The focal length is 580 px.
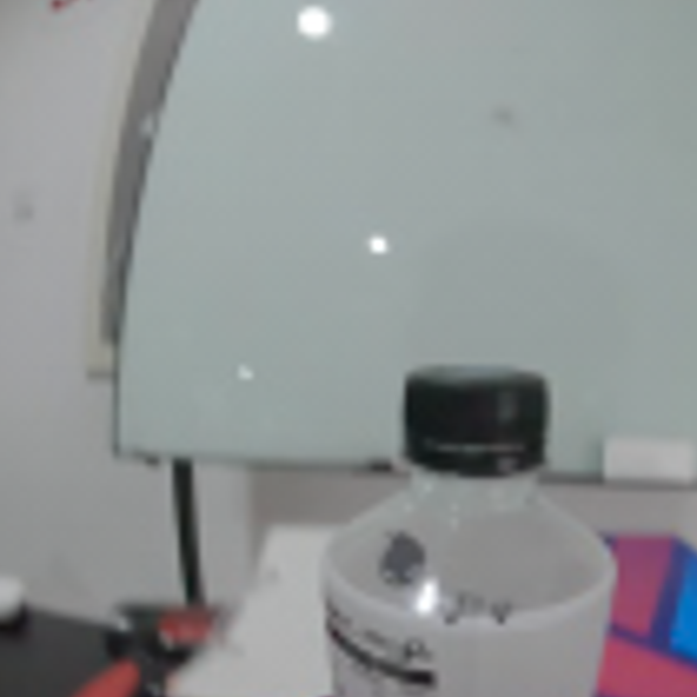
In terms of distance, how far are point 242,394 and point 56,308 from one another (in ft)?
2.705

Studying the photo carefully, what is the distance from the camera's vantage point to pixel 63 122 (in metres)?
1.332

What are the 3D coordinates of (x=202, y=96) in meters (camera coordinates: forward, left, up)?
(0.853, 0.248, 0.414)

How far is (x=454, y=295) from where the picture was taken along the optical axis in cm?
76.0

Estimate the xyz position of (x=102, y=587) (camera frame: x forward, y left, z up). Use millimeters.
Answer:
(1333, 672, -576)

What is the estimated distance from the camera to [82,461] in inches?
52.23

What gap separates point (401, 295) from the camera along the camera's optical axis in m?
0.771

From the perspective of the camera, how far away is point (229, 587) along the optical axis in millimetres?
1248

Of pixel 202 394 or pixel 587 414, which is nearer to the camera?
pixel 587 414

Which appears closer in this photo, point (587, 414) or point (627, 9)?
point (587, 414)

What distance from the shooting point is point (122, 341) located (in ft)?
2.721

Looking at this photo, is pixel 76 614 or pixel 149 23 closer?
pixel 149 23

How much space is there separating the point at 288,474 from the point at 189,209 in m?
0.620

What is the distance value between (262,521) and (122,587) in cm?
46.5

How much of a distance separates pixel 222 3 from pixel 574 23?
1.933 ft

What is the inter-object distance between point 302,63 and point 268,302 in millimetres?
389

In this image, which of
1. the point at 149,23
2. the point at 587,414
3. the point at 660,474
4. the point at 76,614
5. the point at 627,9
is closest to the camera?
the point at 660,474

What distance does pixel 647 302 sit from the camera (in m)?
0.719

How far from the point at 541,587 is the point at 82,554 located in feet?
5.028

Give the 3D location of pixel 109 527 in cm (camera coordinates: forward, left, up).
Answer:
(132.0, 61.5, -40.9)

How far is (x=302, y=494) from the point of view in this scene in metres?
1.209

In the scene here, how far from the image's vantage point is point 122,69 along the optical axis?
1.271 m

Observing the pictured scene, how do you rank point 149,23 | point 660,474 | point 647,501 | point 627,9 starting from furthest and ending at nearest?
point 149,23 > point 647,501 > point 627,9 > point 660,474
